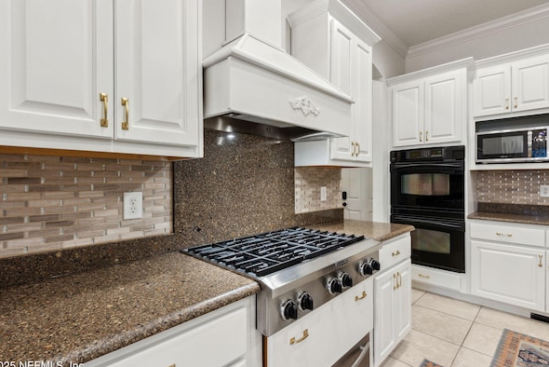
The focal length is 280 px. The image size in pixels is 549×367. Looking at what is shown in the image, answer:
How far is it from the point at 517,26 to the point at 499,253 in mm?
2398

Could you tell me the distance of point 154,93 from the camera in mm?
1061

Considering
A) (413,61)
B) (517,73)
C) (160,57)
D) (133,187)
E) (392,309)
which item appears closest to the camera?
(160,57)

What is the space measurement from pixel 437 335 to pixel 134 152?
257 cm

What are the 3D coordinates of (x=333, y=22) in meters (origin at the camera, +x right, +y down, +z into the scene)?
(0.40, -1.08, 1.91)

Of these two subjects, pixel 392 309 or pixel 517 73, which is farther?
pixel 517 73

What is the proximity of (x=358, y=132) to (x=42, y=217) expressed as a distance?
6.30 ft

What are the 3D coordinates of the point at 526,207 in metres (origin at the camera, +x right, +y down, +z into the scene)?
(2.57, 0.24, 2.86)

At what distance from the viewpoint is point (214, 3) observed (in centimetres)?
158

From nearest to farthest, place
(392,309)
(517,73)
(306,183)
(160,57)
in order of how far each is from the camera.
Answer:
1. (160,57)
2. (392,309)
3. (306,183)
4. (517,73)

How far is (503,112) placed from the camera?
2.65m

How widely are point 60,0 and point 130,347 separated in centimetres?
101

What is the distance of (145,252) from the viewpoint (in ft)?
4.33

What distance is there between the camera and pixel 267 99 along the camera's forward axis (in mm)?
1304

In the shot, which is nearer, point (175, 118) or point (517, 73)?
point (175, 118)

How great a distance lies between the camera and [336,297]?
1.37m

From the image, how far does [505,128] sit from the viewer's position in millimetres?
2663

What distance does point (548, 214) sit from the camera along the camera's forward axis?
8.95 feet

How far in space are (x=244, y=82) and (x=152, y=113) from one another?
0.40m

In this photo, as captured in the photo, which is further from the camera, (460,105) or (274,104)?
(460,105)

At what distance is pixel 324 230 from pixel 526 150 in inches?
83.5

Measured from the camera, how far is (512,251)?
2.54m

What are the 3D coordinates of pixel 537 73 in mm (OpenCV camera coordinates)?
(2353, -987, 2510)
